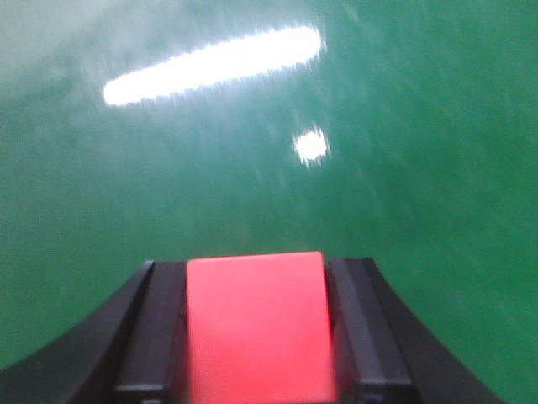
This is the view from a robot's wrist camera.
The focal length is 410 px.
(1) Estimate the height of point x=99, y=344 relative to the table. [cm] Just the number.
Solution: 6.2
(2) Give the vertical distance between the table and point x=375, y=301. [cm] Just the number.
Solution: 5.7
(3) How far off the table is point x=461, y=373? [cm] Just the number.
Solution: 5.7
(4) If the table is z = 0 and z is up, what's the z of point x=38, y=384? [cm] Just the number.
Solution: 6.6
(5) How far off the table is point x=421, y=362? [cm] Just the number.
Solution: 5.6
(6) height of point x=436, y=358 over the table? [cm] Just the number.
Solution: 5.6
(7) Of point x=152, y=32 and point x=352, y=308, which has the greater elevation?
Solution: point x=352, y=308
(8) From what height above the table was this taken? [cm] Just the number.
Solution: 15.3
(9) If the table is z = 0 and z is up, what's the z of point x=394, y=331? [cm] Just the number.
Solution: 5.8
